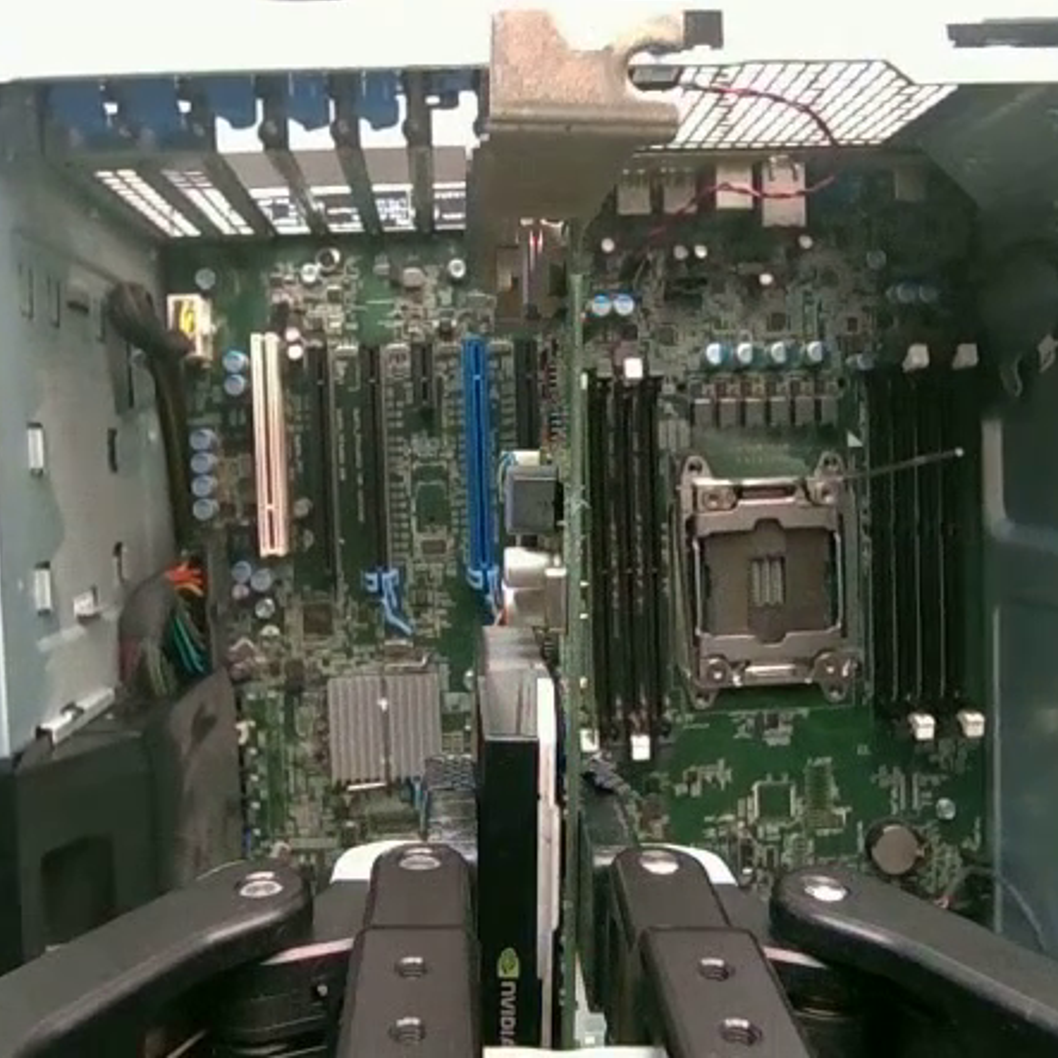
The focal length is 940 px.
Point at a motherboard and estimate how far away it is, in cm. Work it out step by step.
Position in the image: (689, 443)
Edge pixels: (201, 562), (974, 529)
Size in pixels = √((974 - 201)² + (562 - 529)²) = 774 px
Actual size ≈ 31.1 cm
Depth = focal length · actual size / size in pixels = 940 · 31.1 / 774 = 37.8 cm
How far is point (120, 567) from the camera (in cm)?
31.9
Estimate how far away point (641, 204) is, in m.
0.36
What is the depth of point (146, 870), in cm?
26.9
